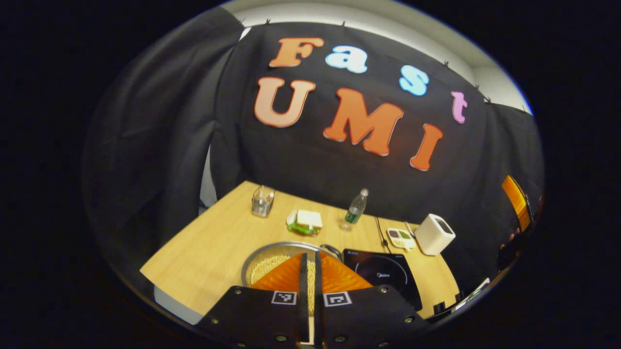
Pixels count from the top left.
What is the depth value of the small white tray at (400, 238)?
That's 55.8 centimetres.
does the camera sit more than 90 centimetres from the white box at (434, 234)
no
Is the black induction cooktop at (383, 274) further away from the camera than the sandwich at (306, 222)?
no
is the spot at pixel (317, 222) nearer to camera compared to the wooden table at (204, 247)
no
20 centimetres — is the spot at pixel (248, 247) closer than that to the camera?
no
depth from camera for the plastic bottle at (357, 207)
The plastic bottle at (357, 207) sits about 52.5 centimetres away.
